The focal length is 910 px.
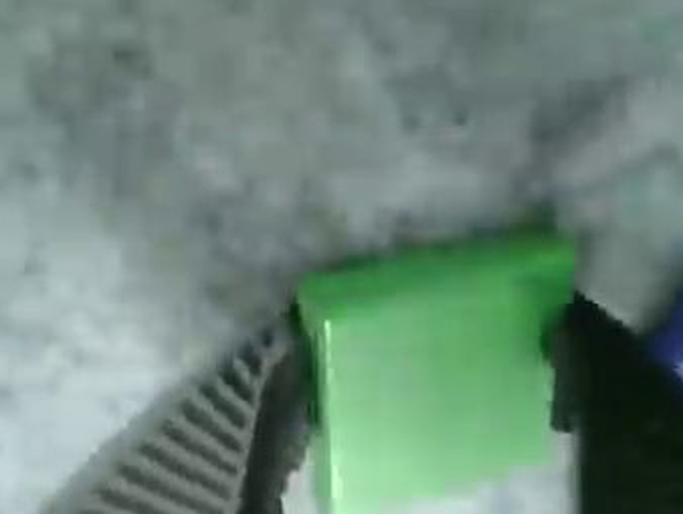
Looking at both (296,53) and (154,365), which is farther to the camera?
(154,365)

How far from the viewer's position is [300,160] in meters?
0.098

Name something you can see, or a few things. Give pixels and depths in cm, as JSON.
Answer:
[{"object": "green square", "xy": [435, 407], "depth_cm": 11.1}]

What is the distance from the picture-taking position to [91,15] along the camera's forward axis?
87 mm

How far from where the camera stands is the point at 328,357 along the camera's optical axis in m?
0.103

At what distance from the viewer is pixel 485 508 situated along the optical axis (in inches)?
5.36

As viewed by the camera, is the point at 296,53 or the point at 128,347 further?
the point at 128,347

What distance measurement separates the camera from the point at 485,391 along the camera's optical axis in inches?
4.43

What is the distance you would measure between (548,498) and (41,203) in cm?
8.4

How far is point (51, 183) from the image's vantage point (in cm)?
9.8

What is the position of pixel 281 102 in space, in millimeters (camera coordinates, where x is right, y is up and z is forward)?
(-6, 16, 93)

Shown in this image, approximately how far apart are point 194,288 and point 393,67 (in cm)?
3.5

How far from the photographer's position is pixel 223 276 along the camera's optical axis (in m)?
0.106

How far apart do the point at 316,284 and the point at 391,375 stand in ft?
0.047

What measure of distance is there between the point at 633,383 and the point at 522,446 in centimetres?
2.9

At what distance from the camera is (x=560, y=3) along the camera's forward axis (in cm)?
9.0

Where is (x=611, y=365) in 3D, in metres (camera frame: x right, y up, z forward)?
(0.029, -0.012, 0.096)
